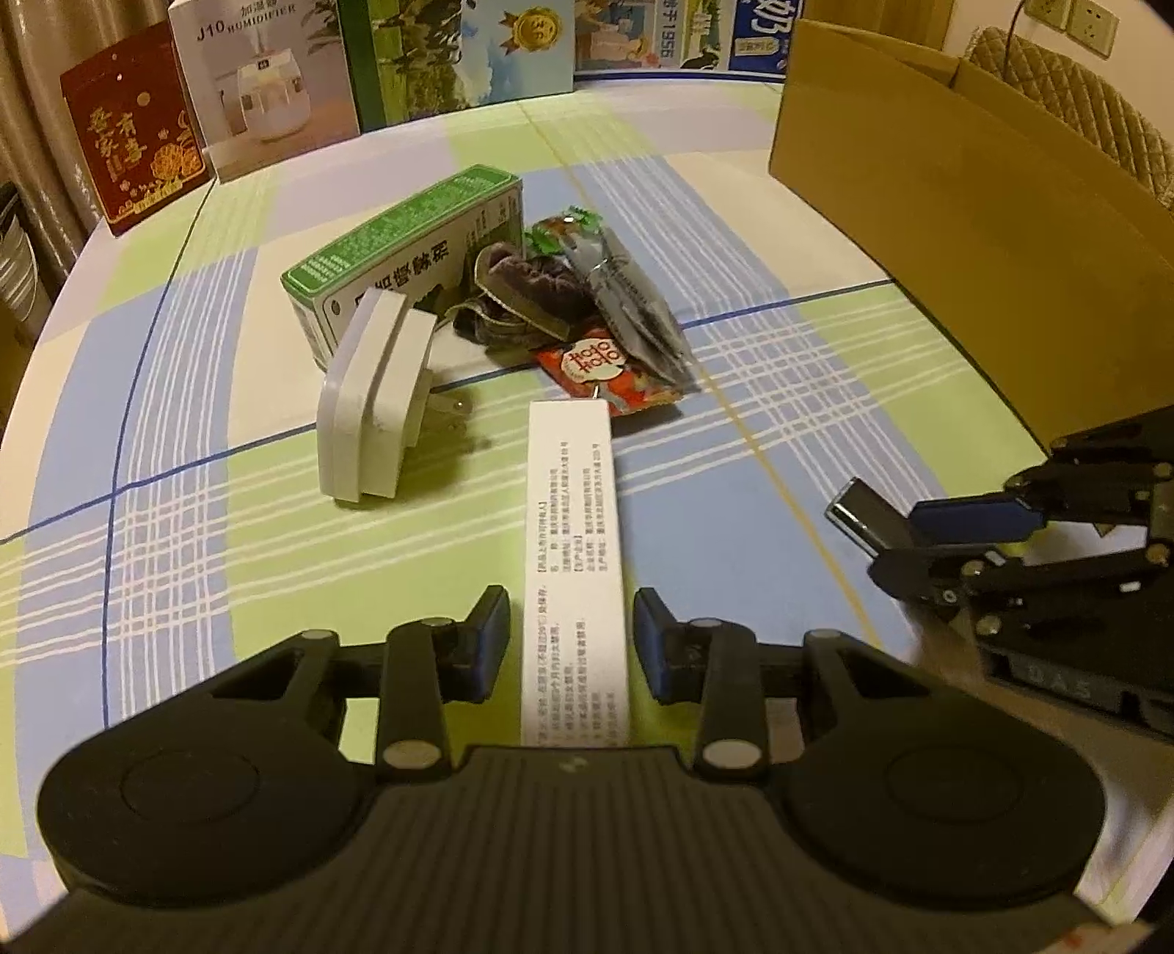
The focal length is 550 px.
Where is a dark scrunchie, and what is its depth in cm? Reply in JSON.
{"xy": [528, 288], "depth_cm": 21.4}
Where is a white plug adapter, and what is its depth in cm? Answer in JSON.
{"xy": [371, 397], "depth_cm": 16.1}
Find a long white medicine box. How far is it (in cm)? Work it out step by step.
Position in the image: (574, 544)
Opposite edges: (524, 573), (622, 573)
Apparent size = 622 - 524 = 98 px
Physical size ≈ 2.6 cm
Distance = focal length · physical size / apparent size = 550 · 2.6 / 98 = 14.6 cm
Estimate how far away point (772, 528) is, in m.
0.20
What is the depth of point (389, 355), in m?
0.17
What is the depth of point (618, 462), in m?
0.21
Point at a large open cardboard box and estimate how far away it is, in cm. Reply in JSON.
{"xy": [976, 243], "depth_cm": 21.4}
